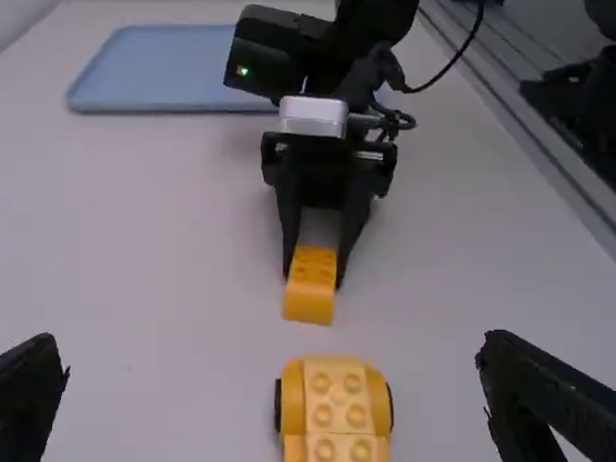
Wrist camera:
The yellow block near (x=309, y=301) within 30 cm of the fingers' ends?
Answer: yep
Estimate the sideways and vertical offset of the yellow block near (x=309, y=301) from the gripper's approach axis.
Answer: right 2.5 cm, down 11.2 cm
